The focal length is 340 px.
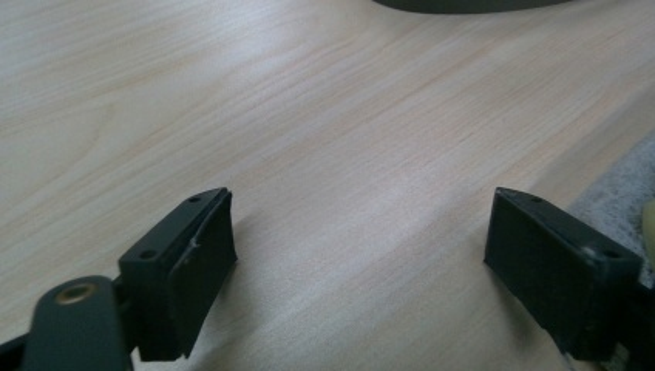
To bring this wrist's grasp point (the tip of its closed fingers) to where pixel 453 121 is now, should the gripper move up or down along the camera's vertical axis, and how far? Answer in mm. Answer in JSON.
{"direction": "up", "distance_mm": 32}

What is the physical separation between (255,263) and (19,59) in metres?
0.14

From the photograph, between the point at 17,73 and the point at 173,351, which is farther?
the point at 17,73

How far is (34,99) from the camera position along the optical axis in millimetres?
130

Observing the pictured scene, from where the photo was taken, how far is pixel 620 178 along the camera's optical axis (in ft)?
0.38

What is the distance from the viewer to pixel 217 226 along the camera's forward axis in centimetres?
8.0

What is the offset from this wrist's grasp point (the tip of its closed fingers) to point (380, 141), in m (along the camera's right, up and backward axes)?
(0.010, 0.024, -0.010)

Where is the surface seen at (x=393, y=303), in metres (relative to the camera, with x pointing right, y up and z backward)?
(0.019, -0.035, -0.099)

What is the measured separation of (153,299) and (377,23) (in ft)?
0.46

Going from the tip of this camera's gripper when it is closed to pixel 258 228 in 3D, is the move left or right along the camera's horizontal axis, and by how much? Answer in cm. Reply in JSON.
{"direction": "left", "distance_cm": 3.2}

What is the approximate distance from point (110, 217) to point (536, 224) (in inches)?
4.84

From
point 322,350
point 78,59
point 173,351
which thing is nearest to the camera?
point 173,351

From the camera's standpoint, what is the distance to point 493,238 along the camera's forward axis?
0.291 feet

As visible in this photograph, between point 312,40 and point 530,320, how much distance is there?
131 millimetres

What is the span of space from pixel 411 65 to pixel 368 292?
0.309 feet

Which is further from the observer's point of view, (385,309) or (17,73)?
(17,73)

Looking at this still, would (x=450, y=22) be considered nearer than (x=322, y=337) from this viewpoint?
No

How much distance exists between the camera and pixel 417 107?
5.13 inches

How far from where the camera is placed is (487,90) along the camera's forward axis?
0.13 m

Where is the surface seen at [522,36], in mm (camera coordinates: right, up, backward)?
(87, 66, -148)

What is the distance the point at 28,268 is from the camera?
4.02 inches

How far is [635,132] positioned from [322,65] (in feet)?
0.41

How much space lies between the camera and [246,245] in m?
0.11

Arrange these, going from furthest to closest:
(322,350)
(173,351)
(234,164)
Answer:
(234,164) → (322,350) → (173,351)

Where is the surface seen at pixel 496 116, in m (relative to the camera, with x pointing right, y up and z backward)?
(0.065, 0.027, -0.129)

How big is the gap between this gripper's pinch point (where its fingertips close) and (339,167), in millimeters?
16

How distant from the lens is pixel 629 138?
125 millimetres
